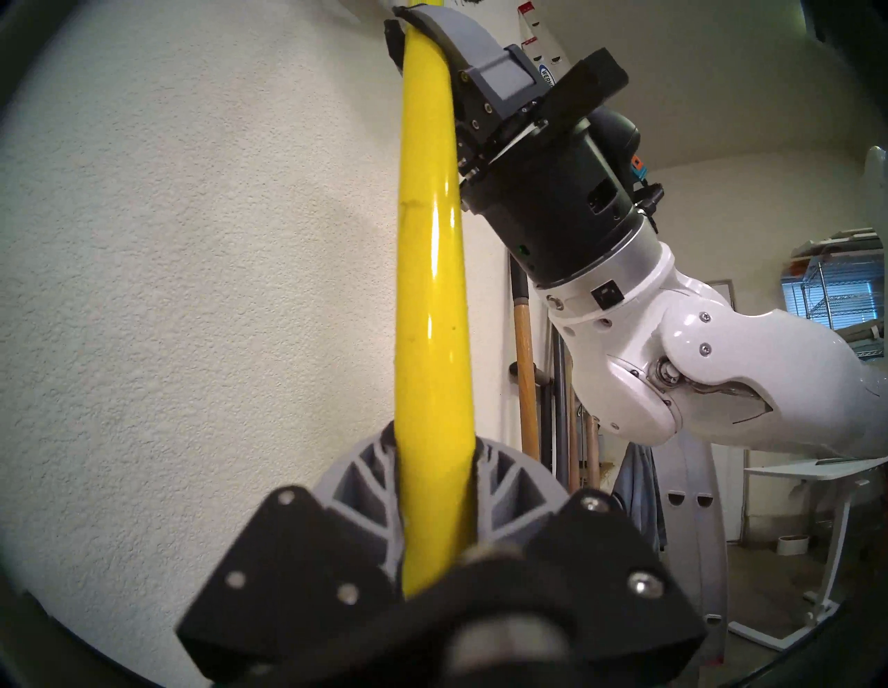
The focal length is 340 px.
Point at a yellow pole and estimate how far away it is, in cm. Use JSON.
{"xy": [433, 366], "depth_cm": 10.7}
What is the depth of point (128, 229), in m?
0.201
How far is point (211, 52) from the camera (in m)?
0.242
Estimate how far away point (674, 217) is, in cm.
272.0
